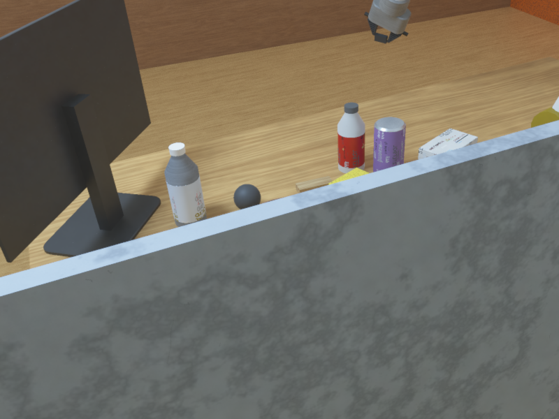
Q: Next: the spot at pixel column 364, row 227 or the bottle located at column 184, row 187, which is closer to the camera?
[1] the bottle located at column 184, row 187 [2] the spot at pixel column 364, row 227
A: [2]
Q: Depth reading at the can located at column 388, row 143?
[1] 47 inches [2] 69 inches
A: [1]
Q: Tell me the distance from the viewpoint to the spot at pixel column 395, row 158.
[1] 48 inches [2] 19 inches [3] 30 inches
A: [1]
